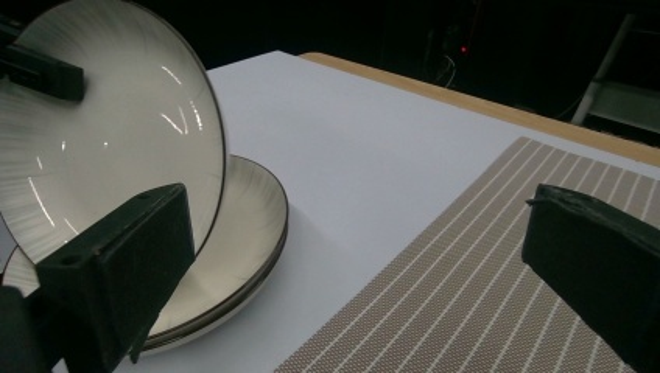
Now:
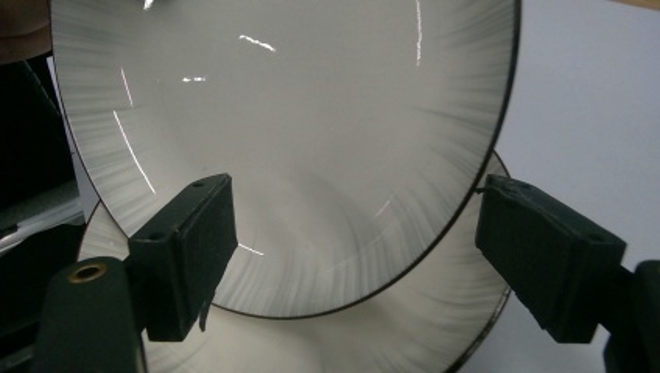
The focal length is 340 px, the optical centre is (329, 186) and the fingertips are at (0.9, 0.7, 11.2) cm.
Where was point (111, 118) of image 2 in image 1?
[26, 182]
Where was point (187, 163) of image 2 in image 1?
[84, 209]
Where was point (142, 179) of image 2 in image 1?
[48, 223]
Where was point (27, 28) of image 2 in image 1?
out of view
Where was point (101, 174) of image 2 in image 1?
[15, 220]
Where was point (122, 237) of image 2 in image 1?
[31, 268]
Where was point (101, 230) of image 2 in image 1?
[17, 270]
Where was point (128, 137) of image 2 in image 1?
[39, 194]
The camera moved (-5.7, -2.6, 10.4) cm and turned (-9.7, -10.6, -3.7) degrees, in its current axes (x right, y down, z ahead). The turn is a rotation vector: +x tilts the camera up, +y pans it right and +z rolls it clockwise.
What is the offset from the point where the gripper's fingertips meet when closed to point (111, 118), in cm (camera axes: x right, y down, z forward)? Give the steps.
Same point in image 1: (26, 182)
Lens distortion: small, but there's too little parallax to triangulate reliably
Depth by eye ≈ 16.6 cm
Right of the camera ≈ -10.8 cm
Down from the camera ≈ -3.3 cm
From the fingertips = (right, down, depth) - fingertips = (-10.8, -3.3, 16.6) - (0.9, 0.7, 11.2) = (-11.7, -4.0, 5.4) cm
Between the fingers? no
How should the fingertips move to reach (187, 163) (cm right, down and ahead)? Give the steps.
Same point in image 1: (84, 209)
Lens distortion: small
With the camera's turn undone = (84, 209) rotated by (9.7, 10.6, 3.7) degrees = (169, 139)
Disparity in y = 139 - 163 = -24 px
Pixels from centre = 139 - 186 = -47 px
Depth = (focal length * move down - pixels from centre * move ahead) / disparity = (340 * (-2.6) - (-47) * 10.4) / (-24) = (-884 - (-488.8)) / (-24) = -395.2 / (-24) = 16.5 cm
Right of the camera = (x - centre x) * depth / focal length = (187 - 329) * 16.5 / 340 = -6.9 cm
Down from the camera = (y - centre y) * depth / focal length = (163 - 186) * 16.5 / 340 = -1.1 cm
From the fingertips = (right, down, depth) - fingertips = (-6.9, -1.1, 16.5) - (0.9, 0.7, 11.2) = (-7.8, -1.8, 5.3) cm
Between the fingers? no
